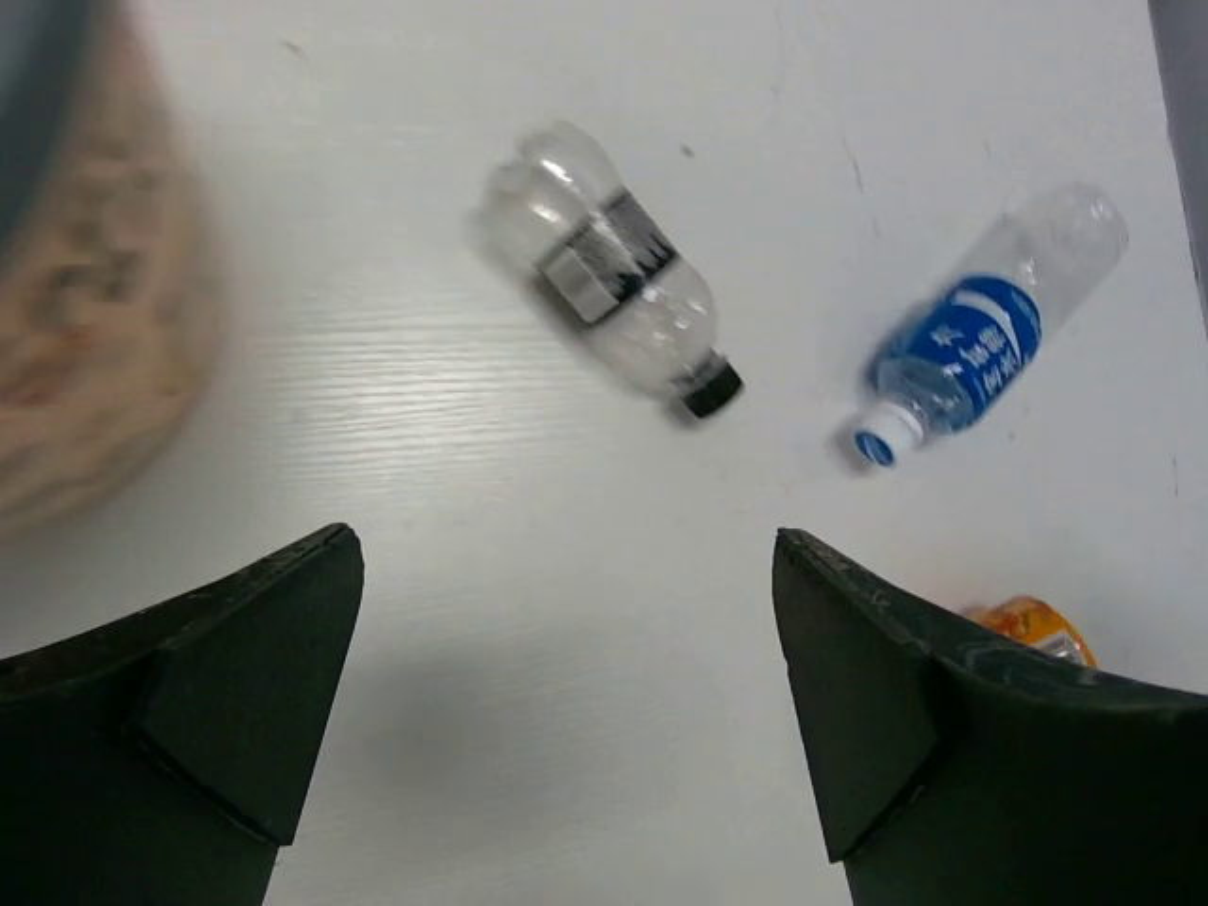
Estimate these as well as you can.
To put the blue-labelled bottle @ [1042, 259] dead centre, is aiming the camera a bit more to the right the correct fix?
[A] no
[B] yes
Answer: B
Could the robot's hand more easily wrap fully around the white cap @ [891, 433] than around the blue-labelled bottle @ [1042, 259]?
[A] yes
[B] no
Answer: A
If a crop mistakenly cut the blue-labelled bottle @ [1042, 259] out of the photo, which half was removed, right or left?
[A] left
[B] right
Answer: B
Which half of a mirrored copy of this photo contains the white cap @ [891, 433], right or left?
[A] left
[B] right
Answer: A
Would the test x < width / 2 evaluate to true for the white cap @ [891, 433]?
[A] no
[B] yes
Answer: A
